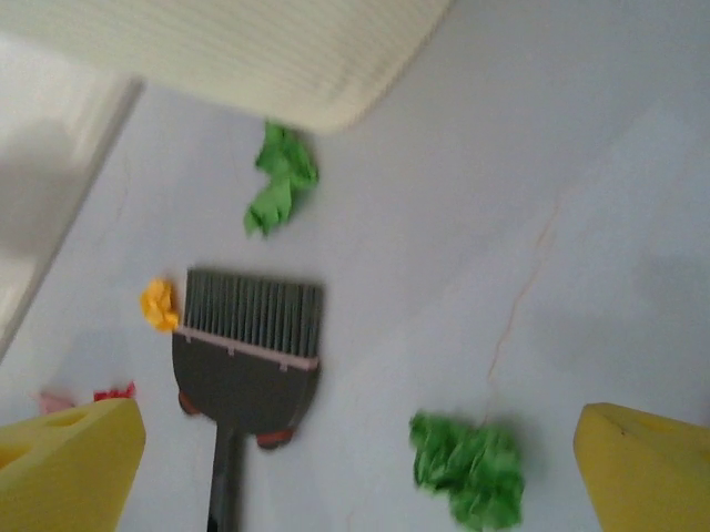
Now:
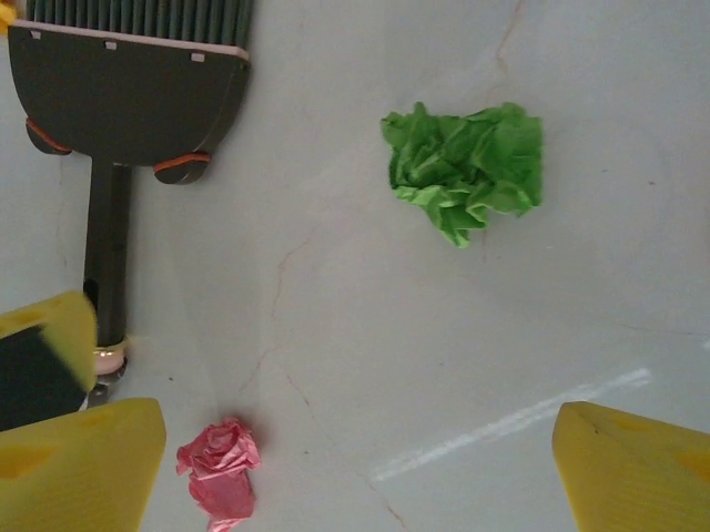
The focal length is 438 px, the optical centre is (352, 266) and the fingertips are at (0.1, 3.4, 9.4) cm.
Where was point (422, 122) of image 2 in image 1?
[433, 435]
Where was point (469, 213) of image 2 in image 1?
[471, 521]
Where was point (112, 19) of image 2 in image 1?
[232, 332]
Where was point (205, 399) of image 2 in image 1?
out of view
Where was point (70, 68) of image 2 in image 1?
[206, 363]
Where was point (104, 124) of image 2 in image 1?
[226, 402]
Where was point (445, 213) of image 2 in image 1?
[457, 513]
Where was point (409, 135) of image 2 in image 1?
[425, 445]
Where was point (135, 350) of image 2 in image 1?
out of view
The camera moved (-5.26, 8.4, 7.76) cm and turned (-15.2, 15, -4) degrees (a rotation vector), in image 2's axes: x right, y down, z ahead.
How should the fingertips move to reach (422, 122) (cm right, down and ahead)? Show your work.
Same point in image 1: (433, 435)
Lens distortion: small
Corrected for the turn = (433, 435) rotated by (15.2, -15, 4) degrees = (308, 311)
Shift in y = 311 − 122 = 189 px
Pixels from centre = 311 − 266 = 45 px
Depth = (focal length × move down − pixels from centre × move ahead) ÷ shift = (438 × 8.4 − 45 × 7.76) ÷ 189 = (3679.2 − 349.2) ÷ 189 = 3330 ÷ 189 = 17.6 cm
Right of the camera = (x − centre x) × depth ÷ focal length = (422 − 352) × 17.6 ÷ 438 = 2.8 cm
Down from the camera = (y − centre y) × depth ÷ focal length = (122 − 266) × 17.6 ÷ 438 = -5.8 cm
From the fingertips = (right, down, depth) − fingertips = (2.8, -5.8, 17.6) − (0.1, 3.4, 9.4) = (2.7, -9.2, 8.2) cm
Would closing now pinch that exact spot? no
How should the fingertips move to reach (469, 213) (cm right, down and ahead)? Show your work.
Same point in image 1: (471, 521)
Lens distortion: small
Corrected for the turn = (471, 521) rotated by (15.2, -15, 4) degrees = (335, 381)
Shift in y = 381 − 213 = 168 px
Pixels from centre = 381 − 266 = 115 px
Depth = (focal length × move down − pixels from centre × move ahead) ÷ shift = (438 × 8.4 − 115 × 7.76) ÷ 168 = (3679.2 − 892.4) ÷ 168 = 2786.8 ÷ 168 = 16.6 cm
Right of the camera = (x − centre x) × depth ÷ focal length = (469 − 352) × 16.6 ÷ 438 = 4.4 cm
Down from the camera = (y − centre y) × depth ÷ focal length = (213 − 266) × 16.6 ÷ 438 = -2.0 cm
From the fingertips = (right, down, depth) − fingertips = (4.4, -2.0, 16.6) − (0.1, 3.4, 9.4) = (4.3, -5.4, 7.2) cm
Would closing now pinch that exact spot? no
